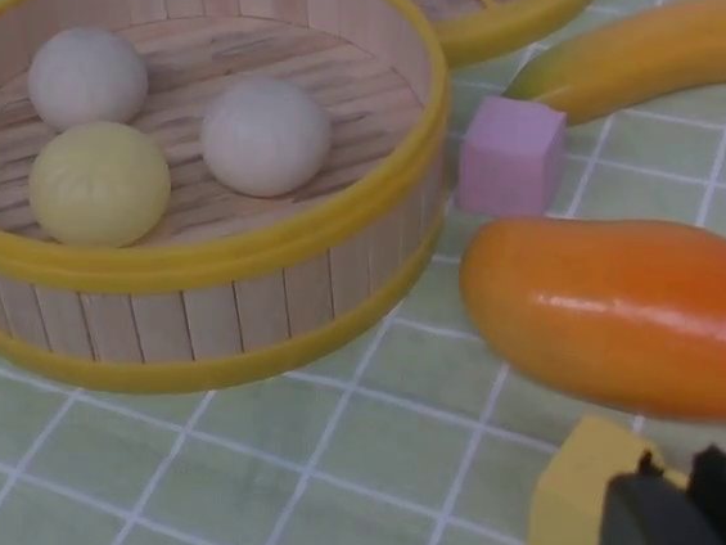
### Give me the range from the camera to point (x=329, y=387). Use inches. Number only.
16.7

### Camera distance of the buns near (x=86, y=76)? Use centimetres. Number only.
47.9

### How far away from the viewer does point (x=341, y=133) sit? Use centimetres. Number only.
49.1

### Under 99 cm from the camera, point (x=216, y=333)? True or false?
True.

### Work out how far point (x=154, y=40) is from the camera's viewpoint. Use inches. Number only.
21.6

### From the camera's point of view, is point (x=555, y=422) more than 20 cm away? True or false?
True.

